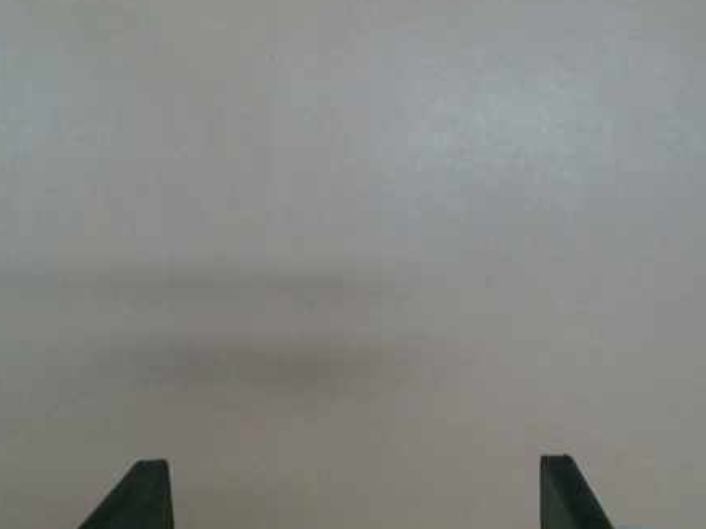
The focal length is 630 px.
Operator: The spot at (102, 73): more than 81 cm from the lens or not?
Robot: no
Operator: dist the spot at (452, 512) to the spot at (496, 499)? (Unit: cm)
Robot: 4.8
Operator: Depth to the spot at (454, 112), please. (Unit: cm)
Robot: 60.7
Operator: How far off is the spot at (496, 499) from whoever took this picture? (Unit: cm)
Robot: 65.2
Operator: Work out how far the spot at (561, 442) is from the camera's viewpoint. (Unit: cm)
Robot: 63.9
